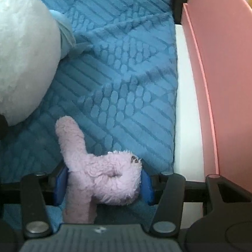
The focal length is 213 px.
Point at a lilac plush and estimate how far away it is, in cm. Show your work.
Location: (101, 175)
Edges: (68, 170), (142, 164)
Size in the image = sqrt((142 - 68)^2 + (170 - 164)^2) = 74 px
Physical size ≈ 4.3 cm
Distance from the camera = focal length * physical size / size in the image = 213 * 4.3 / 74 = 12.4 cm
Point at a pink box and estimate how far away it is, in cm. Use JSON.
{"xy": [244, 78], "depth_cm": 10.5}
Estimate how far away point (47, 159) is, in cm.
17.7
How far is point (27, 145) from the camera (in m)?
0.187
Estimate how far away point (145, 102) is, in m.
0.202
